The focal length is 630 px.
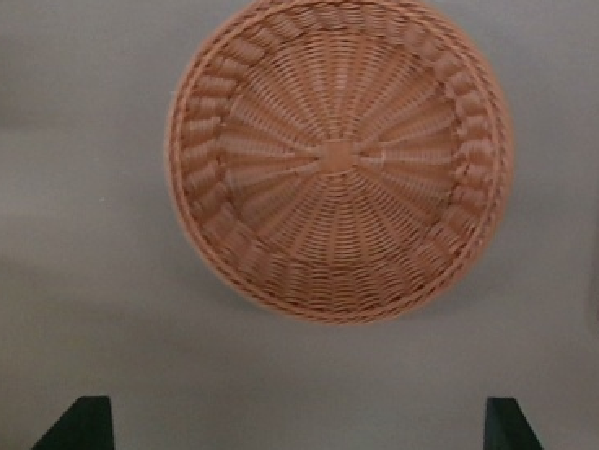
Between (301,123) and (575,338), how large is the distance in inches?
13.37

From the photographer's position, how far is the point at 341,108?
0.560 metres

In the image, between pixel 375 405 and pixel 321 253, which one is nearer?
pixel 321 253

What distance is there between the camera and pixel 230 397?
25.98 inches

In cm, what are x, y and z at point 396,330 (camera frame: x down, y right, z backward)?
(10.3, 9.6, -62.2)

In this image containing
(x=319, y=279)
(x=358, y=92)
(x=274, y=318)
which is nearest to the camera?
(x=358, y=92)

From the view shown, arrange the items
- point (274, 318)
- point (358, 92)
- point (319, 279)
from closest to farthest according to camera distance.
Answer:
point (358, 92)
point (319, 279)
point (274, 318)

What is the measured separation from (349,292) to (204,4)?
0.289 meters

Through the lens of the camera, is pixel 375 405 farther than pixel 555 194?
Yes

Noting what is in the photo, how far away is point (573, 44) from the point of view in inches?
21.09

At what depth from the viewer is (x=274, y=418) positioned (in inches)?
26.03

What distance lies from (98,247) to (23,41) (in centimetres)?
20.0

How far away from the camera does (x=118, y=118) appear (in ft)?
1.956

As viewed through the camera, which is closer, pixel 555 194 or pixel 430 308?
pixel 555 194

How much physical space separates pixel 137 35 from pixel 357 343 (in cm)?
35.7

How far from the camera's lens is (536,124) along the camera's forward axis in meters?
0.556

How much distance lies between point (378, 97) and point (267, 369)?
293 mm

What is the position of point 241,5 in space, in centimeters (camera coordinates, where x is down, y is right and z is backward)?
(-19.4, -5.0, -55.7)

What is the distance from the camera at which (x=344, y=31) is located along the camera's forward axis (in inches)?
21.27

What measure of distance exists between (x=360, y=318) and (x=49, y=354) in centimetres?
32.9

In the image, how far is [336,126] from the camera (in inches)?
22.21

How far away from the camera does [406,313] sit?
2.024ft

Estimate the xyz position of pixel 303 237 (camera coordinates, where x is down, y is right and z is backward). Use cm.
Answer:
(1.1, 0.5, -59.5)
